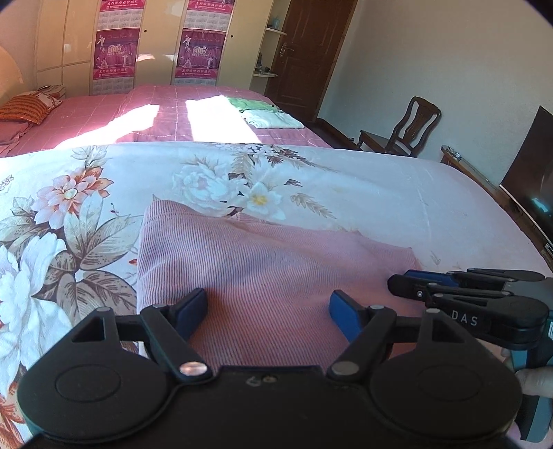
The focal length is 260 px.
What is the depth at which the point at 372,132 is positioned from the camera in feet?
8.48

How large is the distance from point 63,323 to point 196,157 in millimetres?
241

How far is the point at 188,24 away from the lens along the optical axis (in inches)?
60.20

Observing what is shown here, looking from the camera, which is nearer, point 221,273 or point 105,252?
point 221,273

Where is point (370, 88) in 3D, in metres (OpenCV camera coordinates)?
(1.140, -1.674, 2.445)

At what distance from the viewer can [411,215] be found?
338mm

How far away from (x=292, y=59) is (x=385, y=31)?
1.17 meters

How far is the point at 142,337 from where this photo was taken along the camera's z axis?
0.287 feet

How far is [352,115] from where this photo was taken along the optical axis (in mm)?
2804

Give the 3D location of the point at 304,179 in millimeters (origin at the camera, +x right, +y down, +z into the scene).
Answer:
(43, -72, 327)

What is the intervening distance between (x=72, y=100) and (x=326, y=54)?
2819 millimetres

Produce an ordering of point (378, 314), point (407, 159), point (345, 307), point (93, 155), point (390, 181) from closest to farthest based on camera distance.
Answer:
point (378, 314), point (345, 307), point (93, 155), point (390, 181), point (407, 159)

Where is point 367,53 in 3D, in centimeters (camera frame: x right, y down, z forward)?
(113.9, -213.1, 231.8)

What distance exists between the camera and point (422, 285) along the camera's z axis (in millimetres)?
176

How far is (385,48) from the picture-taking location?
208.1 cm

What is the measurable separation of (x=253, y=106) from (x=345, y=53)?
2367mm

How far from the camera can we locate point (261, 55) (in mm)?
2315

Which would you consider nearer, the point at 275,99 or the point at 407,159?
the point at 407,159

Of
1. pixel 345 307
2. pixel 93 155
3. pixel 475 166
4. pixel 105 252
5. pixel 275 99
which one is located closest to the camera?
pixel 345 307

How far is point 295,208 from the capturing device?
0.28 metres

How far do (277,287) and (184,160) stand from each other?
0.703 ft

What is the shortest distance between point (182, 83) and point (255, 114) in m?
1.26

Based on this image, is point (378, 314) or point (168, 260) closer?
point (378, 314)
